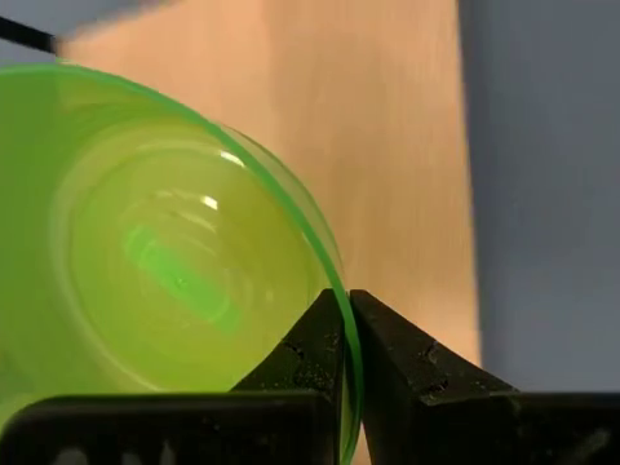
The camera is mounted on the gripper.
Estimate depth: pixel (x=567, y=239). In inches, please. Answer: 7.3 inches.
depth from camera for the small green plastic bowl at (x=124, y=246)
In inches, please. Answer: 5.6 inches.
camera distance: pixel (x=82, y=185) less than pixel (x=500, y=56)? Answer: Yes.
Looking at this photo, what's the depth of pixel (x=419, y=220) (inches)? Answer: 6.9 inches.
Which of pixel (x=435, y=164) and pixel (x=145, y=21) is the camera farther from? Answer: Pixel (x=145, y=21).
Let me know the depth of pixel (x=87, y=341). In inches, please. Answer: 5.9 inches.
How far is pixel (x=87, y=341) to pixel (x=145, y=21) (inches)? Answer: 6.2 inches.
